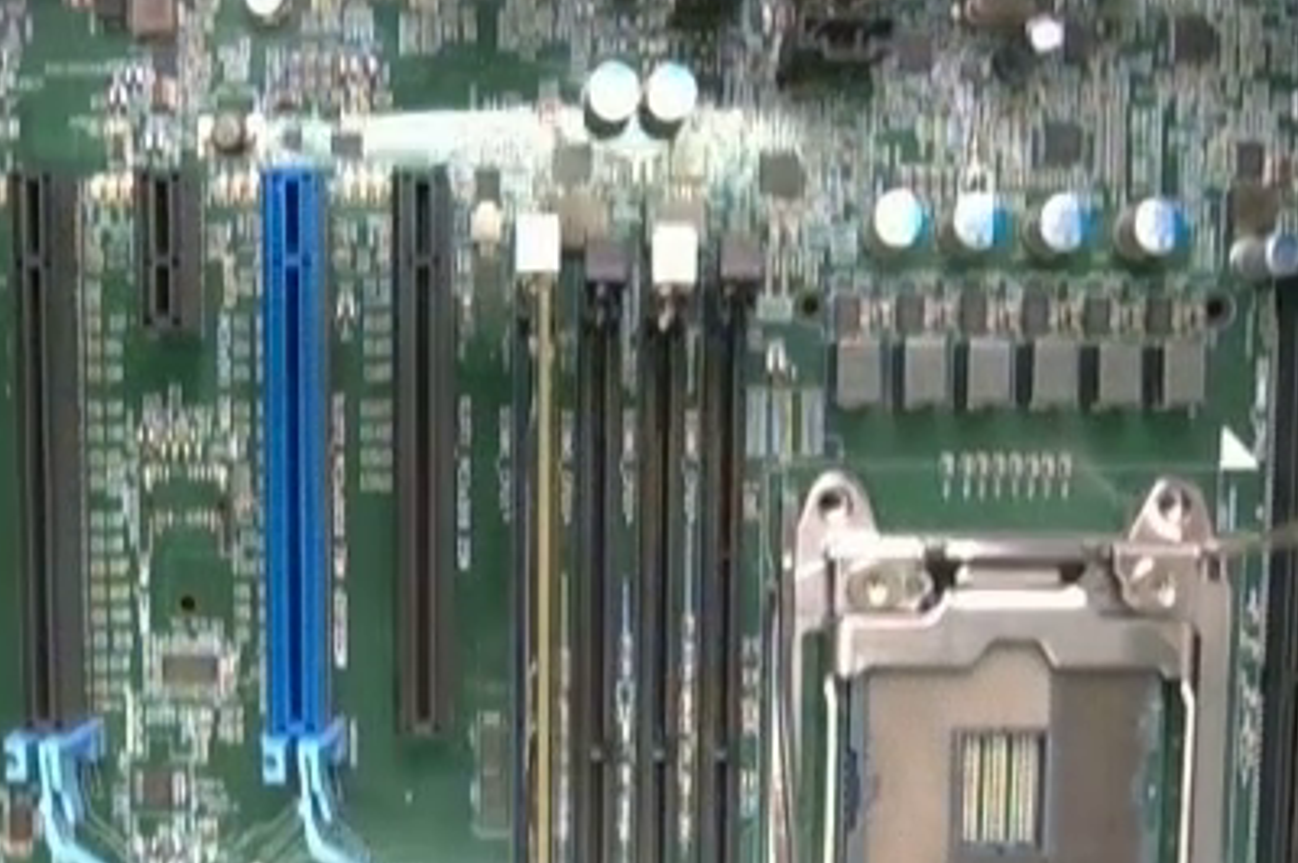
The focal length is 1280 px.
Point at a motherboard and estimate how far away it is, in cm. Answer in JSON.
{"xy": [595, 384], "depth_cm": 20.8}
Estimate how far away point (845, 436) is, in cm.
21.0
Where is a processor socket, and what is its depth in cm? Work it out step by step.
Location: (1007, 705)
Opposite edges: (794, 773), (1226, 777)
Size in the image = √((1226 − 794)² + (777 − 773)²) = 432 px
Actual size ≈ 7.3 cm
Distance from the camera = focal length × actual size ÷ size in the image = 1280 × 7.3 ÷ 432 = 21.6 cm
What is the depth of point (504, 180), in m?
0.21
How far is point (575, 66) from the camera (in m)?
0.21
